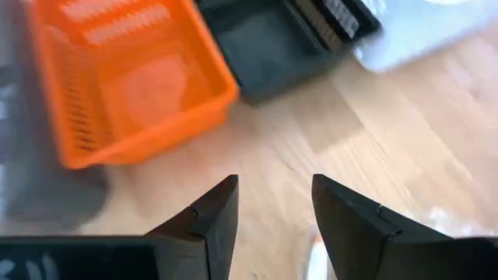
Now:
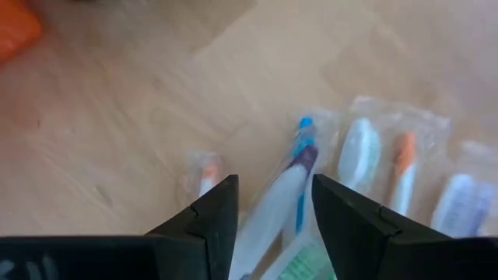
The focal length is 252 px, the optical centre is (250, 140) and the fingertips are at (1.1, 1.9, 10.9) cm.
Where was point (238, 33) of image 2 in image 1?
[348, 144]
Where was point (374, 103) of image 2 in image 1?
[447, 214]
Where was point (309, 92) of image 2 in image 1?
[397, 196]
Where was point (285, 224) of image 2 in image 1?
out of view
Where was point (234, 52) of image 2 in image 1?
[344, 156]
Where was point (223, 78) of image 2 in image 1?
[335, 172]
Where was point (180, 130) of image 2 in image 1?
[302, 202]
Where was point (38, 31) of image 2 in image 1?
[221, 121]
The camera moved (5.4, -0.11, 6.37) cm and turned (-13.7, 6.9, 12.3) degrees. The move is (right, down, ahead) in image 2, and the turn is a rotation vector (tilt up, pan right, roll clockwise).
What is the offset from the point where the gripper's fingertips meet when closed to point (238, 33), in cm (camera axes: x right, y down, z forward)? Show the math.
Match in image 1: (348, 144)
Lens distortion: small
Corrected for the turn = (348, 144) rotated by (13.7, -6.9, -12.3) degrees = (309, 66)
Shift in x = 309 - 238 = 71 px
Pixels from centre = 309 - 250 = 59 px
Depth = (focal length * move right - pixels from centre * move ahead) / shift = (252 * 5.4 - 59 * 6.37) / 71 = (1360.8 - 375.83) / 71 = 984.97 / 71 = 13.9 cm
Right of the camera = (x - centre x) * depth / focal length = (238 - 250) * 13.9 / 252 = -0.7 cm
Down from the camera = (y - centre y) * depth / focal length = (33 - 140) * 13.9 / 252 = -5.9 cm
Offset = (right, down, depth) - fingertips = (-0.7, -5.9, 13.9) - (1.1, 1.9, 10.9) = (-1.8, -7.8, 3.0) cm
If I closed now, would that point be between the fingertips? no
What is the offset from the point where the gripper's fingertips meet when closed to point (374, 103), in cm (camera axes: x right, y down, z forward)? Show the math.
Match in image 1: (447, 214)
Lens distortion: small
Corrected for the turn = (447, 214) rotated by (13.7, -6.9, -12.3) degrees = (403, 113)
Shift in x = 403 - 374 = 29 px
Pixels from centre = 403 - 250 = 153 px
Depth = (focal length * move right - pixels from centre * move ahead) / shift = (252 * 5.4 - 153 * 6.37) / 29 = (1360.8 - 974.61) / 29 = 386.19 / 29 = 13.3 cm
Right of the camera = (x - centre x) * depth / focal length = (374 - 250) * 13.3 / 252 = 6.5 cm
Down from the camera = (y - centre y) * depth / focal length = (103 - 140) * 13.3 / 252 = -2.0 cm
Offset = (right, down, depth) - fingertips = (6.5, -2.0, 13.3) - (1.1, 1.9, 10.9) = (5.4, -3.9, 2.4) cm
If I closed now, would that point be between the fingertips? no
